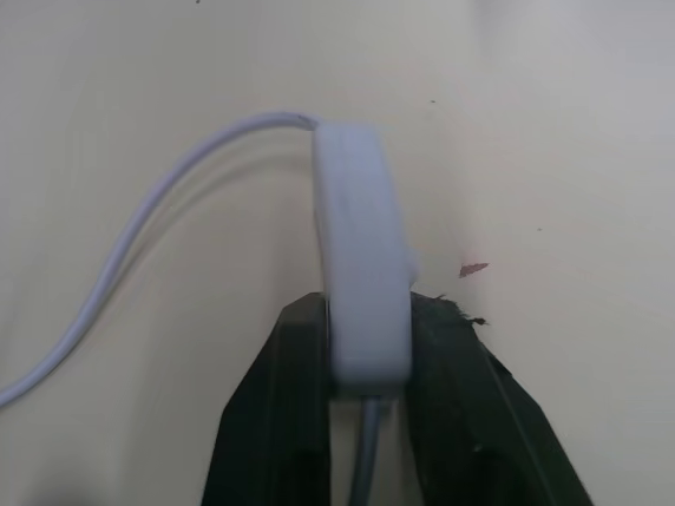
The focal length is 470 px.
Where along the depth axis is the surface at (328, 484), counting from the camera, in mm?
63 millimeters.
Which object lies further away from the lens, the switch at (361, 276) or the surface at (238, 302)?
The surface at (238, 302).
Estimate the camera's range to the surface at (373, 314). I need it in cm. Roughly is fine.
8 centimeters.
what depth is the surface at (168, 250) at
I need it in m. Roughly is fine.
0.13 meters.
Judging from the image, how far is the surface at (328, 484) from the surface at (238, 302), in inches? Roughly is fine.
2 inches.
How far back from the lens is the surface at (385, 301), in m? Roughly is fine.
0.08 meters.
